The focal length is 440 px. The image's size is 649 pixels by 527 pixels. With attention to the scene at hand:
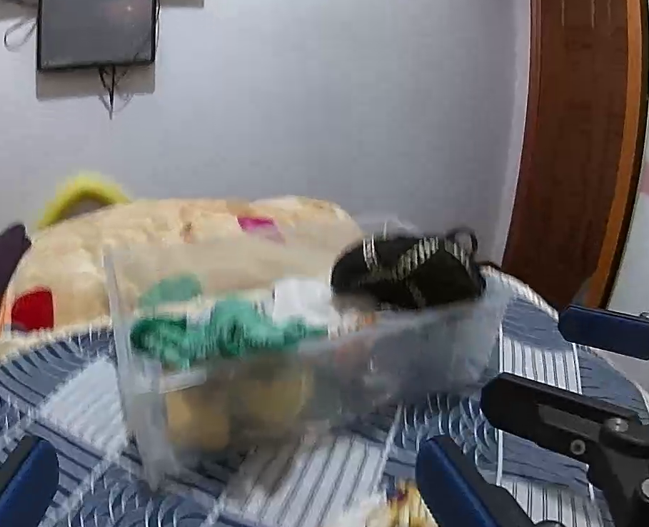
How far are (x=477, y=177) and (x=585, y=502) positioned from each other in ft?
7.492

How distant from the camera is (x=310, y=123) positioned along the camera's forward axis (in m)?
1.731

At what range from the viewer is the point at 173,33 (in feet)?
4.425

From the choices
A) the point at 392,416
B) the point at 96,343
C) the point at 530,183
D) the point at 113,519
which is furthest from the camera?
the point at 530,183

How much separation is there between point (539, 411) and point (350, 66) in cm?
182.5

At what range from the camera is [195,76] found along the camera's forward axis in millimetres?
1446

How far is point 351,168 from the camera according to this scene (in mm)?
1900

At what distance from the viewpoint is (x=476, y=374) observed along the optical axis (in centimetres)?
31.2

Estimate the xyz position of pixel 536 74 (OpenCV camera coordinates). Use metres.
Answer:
(1.223, -1.065, 2.098)

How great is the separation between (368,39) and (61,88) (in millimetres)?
1231

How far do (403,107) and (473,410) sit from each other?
6.055 ft

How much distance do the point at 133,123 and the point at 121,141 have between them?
8.0 centimetres

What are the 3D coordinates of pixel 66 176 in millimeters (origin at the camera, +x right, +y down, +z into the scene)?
(-889, -336, 1337)

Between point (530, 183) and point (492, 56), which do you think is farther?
point (530, 183)

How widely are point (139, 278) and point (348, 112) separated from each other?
163.2cm

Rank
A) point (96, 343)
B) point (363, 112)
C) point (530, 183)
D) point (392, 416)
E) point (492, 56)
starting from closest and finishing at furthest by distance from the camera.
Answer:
point (392, 416) < point (96, 343) < point (363, 112) < point (492, 56) < point (530, 183)

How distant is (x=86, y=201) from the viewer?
1382 millimetres

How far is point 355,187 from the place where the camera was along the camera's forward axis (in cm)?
194.1

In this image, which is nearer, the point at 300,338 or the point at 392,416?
the point at 300,338

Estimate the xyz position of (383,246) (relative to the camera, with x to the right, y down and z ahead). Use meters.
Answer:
(0.036, -0.010, 0.264)

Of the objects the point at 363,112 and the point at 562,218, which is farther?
the point at 562,218

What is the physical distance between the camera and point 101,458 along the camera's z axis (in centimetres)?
21.6

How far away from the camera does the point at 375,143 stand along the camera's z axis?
6.279 feet
